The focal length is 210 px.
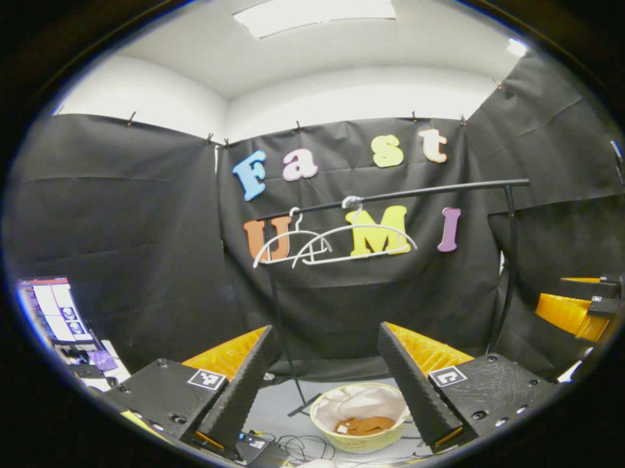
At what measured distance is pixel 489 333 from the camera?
801 millimetres

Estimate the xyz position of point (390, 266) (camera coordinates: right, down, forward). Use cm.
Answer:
(42.5, 19.9, 106.2)

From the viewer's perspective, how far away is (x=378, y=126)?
1.094 m

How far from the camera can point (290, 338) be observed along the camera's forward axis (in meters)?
1.187

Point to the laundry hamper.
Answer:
[360,444]

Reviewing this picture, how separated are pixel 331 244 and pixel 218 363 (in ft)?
3.467

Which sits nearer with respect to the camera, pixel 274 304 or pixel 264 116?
pixel 274 304

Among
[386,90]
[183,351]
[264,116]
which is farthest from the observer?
[264,116]

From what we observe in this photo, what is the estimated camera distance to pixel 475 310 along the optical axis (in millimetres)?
881

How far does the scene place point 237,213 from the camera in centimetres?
124.7

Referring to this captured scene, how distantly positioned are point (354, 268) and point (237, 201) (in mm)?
855

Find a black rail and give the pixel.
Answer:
(406, 193)

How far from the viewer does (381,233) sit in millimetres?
1061

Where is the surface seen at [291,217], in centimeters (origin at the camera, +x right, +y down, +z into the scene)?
(-12.0, -10.6, 116.4)

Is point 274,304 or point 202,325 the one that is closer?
point 202,325

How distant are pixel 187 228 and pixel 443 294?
1.505 metres

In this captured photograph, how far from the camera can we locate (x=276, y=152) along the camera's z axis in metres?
1.238

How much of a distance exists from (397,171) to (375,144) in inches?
9.15

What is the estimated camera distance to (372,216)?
108.5 cm
